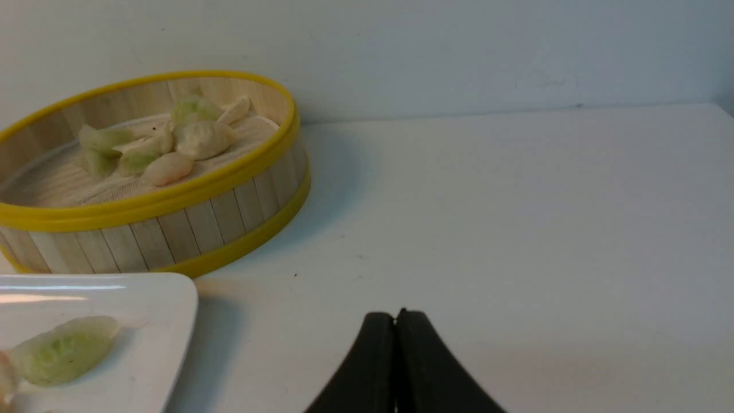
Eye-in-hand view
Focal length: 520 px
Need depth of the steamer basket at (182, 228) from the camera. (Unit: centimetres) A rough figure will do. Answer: 36 centimetres.
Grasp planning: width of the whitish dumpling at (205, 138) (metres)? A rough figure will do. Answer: 0.03 metres.
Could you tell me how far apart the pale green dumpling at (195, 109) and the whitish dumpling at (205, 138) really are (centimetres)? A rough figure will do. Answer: 7 centimetres.
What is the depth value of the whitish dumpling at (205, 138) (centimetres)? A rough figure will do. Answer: 47 centimetres.
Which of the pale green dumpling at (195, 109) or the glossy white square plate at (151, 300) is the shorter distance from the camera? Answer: The glossy white square plate.
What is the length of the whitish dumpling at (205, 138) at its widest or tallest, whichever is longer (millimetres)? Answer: 50 millimetres.
